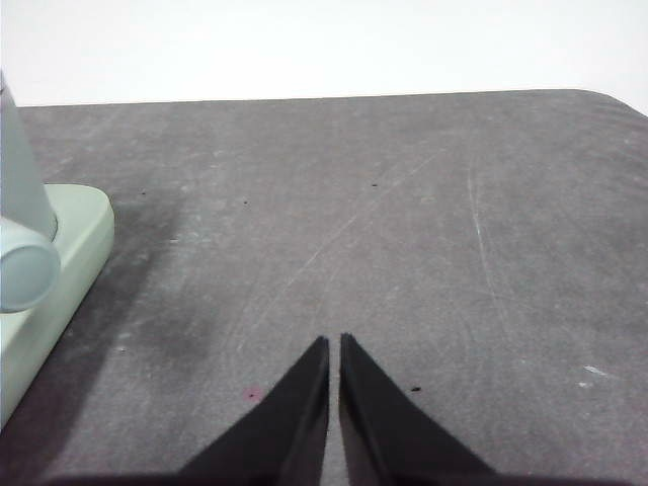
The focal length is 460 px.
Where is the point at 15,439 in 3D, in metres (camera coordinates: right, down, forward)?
(-0.158, 0.099, 0.226)

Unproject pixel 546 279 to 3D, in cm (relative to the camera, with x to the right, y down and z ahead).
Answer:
(15.3, 2.7, 32.7)

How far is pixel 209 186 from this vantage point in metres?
0.453

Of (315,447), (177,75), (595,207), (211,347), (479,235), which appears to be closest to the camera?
(315,447)

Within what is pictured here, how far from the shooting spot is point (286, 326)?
0.956 feet

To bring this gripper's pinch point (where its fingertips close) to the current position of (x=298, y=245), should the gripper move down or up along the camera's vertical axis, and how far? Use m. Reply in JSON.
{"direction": "up", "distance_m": 0.026}

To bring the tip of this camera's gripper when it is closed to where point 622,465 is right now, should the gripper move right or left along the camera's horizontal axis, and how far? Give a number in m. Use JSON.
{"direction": "right", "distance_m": 0.135}

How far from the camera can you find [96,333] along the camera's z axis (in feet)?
0.946

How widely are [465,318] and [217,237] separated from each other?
8.10 inches

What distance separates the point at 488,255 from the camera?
35.1 cm

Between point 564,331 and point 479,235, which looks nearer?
point 564,331

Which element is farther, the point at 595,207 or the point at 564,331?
the point at 595,207

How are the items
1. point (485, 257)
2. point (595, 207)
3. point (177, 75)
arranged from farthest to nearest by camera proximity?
point (177, 75)
point (595, 207)
point (485, 257)

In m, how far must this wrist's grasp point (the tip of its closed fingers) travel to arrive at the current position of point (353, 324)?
0.171

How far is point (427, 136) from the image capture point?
55.7 centimetres

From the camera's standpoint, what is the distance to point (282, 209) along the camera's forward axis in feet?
1.360

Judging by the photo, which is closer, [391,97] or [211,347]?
[211,347]

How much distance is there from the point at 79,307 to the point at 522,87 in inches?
25.77

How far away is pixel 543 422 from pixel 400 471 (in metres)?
0.202

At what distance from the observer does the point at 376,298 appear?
31.3cm

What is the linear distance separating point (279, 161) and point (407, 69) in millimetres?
291

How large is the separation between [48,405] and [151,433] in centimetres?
6.3

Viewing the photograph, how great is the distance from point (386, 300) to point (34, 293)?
20.6cm

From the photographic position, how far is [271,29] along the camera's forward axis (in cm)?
64.0

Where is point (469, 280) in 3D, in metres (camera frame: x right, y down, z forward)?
(0.098, 0.028, 0.327)

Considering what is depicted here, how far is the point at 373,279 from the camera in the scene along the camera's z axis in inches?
12.97

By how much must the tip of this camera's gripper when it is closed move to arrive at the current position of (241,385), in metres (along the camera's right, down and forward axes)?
(-0.051, 0.050, 0.131)
